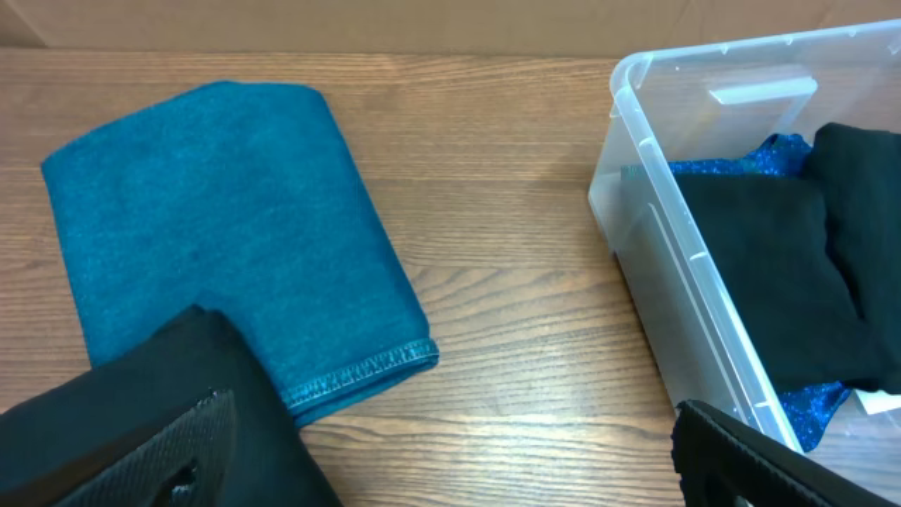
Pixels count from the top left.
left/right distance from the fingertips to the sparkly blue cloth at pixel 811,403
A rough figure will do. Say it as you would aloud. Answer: Right: twenty-three centimetres
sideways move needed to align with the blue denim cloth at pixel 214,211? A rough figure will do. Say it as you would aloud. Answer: Left: eighteen centimetres
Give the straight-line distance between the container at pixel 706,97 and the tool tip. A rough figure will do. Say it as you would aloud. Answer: Thirty-four centimetres
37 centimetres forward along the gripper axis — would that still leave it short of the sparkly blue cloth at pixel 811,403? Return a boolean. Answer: False
